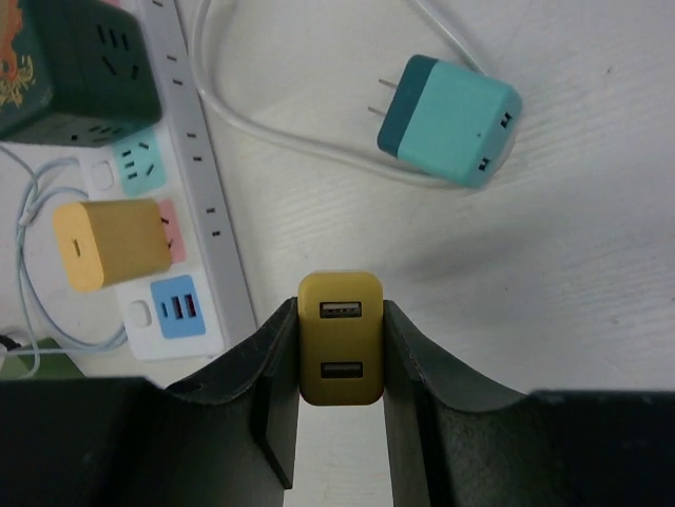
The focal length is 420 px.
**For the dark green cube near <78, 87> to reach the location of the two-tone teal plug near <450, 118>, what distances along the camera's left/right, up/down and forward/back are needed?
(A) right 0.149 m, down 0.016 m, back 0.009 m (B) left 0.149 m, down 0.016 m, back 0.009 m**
(A) right 0.149 m, down 0.016 m, back 0.009 m

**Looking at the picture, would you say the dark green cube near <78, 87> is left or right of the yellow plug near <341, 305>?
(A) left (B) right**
(A) left

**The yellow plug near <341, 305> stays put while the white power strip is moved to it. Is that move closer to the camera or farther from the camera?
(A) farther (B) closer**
(B) closer

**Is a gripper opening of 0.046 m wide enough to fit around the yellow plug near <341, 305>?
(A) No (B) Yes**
(B) Yes

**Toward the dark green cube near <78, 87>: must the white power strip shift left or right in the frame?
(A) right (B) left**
(B) left

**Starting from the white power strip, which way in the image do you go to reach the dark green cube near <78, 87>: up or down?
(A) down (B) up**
(B) up

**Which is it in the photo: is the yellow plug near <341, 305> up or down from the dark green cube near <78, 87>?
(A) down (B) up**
(A) down

